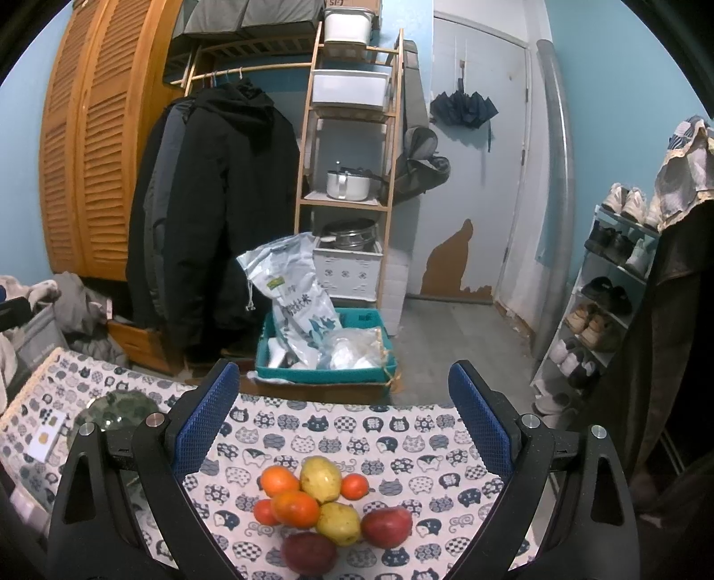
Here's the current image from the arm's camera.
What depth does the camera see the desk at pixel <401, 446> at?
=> About 44.0 cm
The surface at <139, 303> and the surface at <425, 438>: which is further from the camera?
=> The surface at <139, 303>
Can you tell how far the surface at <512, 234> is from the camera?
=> About 160.7 cm
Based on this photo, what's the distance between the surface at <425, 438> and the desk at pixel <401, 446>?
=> About 5.0 cm
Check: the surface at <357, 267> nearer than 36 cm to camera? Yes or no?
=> No
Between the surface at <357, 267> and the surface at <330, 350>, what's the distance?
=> About 29.3 cm
